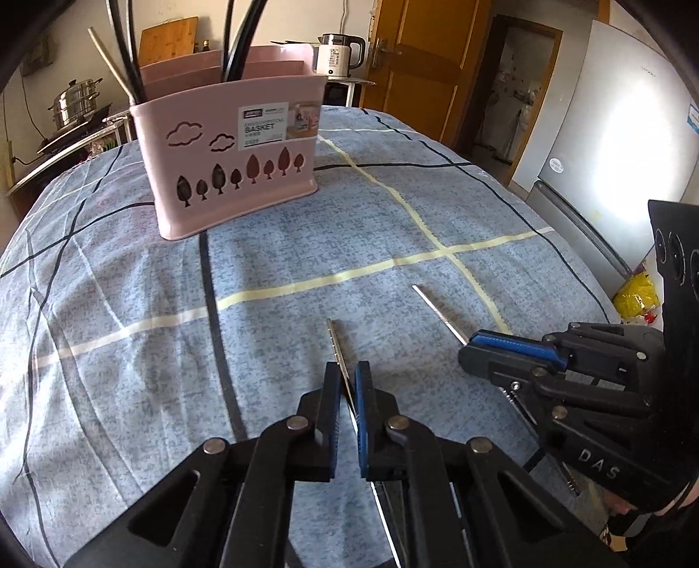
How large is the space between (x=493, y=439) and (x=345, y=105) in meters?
1.331

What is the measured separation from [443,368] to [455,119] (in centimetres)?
187.8

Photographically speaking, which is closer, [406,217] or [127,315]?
[127,315]

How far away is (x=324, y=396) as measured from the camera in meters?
0.092

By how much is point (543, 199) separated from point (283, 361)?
3.287ft

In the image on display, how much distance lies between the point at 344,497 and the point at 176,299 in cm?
13.8

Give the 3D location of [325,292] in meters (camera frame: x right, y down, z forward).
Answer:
(-0.012, -0.005, 0.156)

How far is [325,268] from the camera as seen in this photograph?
167 mm

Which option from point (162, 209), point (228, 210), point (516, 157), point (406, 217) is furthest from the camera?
point (516, 157)

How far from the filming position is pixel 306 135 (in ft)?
0.598

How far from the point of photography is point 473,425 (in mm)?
115

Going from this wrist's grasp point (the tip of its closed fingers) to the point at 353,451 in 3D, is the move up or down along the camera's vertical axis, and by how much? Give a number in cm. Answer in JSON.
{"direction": "down", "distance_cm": 3.1}

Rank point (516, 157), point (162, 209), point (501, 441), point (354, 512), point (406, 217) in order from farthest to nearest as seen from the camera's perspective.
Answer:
1. point (516, 157)
2. point (406, 217)
3. point (162, 209)
4. point (501, 441)
5. point (354, 512)

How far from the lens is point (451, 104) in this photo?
1.268 meters

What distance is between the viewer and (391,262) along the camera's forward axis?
0.177 metres

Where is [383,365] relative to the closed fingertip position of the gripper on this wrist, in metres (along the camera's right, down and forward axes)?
(0.019, -0.002, 0.001)

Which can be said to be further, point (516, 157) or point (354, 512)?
point (516, 157)

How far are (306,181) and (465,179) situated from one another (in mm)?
209

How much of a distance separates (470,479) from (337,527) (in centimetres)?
6.3

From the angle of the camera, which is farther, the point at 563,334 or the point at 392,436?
the point at 563,334

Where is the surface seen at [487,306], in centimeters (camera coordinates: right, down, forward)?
(9.7, 0.4, 16.5)

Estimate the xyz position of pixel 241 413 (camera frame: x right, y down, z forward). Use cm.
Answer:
(-4.6, 5.0, 10.7)

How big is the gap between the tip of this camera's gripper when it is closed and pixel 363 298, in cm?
4.6

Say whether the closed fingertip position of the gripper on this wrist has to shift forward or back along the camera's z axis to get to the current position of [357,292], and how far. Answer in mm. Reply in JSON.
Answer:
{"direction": "forward", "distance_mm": 28}

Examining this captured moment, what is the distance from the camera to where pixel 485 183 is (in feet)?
0.969

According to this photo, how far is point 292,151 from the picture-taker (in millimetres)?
188

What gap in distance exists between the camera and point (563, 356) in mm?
105
